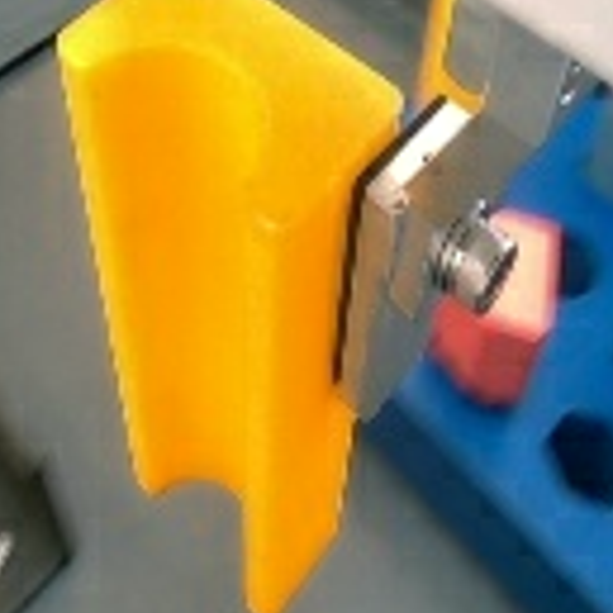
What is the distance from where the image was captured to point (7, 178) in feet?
1.668

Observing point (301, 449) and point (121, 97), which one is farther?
point (301, 449)

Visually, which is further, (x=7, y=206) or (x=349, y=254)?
(x=7, y=206)

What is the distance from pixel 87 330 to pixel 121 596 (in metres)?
0.136

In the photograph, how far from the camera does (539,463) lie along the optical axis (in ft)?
1.207

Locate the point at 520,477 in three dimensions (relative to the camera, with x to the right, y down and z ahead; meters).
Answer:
(0.103, 0.063, 0.364)

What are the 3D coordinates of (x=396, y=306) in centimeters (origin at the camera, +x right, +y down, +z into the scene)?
(1.4, 0.0, 11.8)

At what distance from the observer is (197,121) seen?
123 mm

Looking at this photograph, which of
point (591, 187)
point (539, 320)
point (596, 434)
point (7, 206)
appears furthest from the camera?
point (7, 206)

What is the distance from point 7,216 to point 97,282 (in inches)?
3.17

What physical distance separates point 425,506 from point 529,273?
11.2cm

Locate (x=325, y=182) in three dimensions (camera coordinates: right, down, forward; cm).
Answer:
(0.2, -1.3, 10.5)

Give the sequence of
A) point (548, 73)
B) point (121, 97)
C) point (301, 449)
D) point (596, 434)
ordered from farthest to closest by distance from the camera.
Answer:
1. point (596, 434)
2. point (301, 449)
3. point (121, 97)
4. point (548, 73)

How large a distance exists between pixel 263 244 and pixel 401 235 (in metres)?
0.020

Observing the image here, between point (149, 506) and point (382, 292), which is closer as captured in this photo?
point (382, 292)

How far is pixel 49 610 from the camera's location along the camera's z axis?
361 mm

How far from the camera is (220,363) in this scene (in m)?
0.157

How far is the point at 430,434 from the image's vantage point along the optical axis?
14.83 inches

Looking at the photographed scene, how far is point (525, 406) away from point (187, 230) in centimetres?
28.5

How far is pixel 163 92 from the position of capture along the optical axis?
0.398 feet

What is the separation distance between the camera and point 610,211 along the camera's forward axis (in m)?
0.457

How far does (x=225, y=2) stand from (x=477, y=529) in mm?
303

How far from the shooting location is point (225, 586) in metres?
0.376
